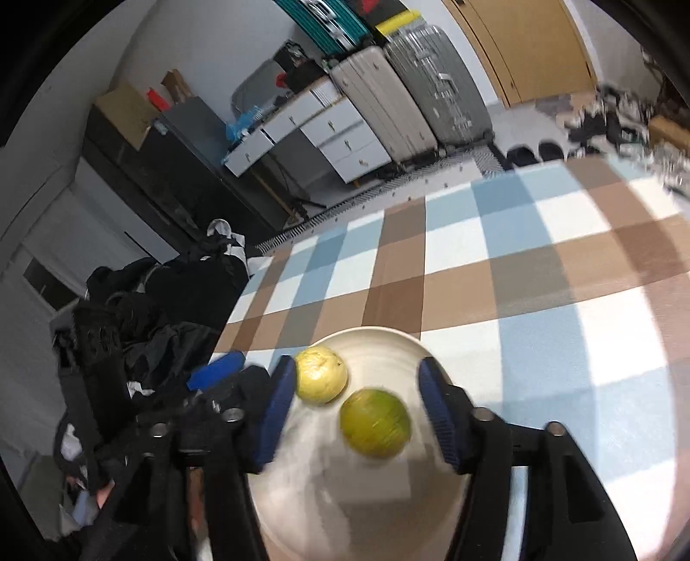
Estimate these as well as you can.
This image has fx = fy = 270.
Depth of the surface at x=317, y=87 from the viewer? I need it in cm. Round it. Roughly 111 cm.
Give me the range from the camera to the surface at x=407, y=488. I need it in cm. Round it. I'd say 14 cm.
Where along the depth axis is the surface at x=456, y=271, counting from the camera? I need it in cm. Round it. Around 23 cm.
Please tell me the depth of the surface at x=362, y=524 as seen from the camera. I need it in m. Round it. Its depth is about 0.14 m.
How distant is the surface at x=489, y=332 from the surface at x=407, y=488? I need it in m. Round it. About 0.13 m apart.
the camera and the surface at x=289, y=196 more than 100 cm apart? yep
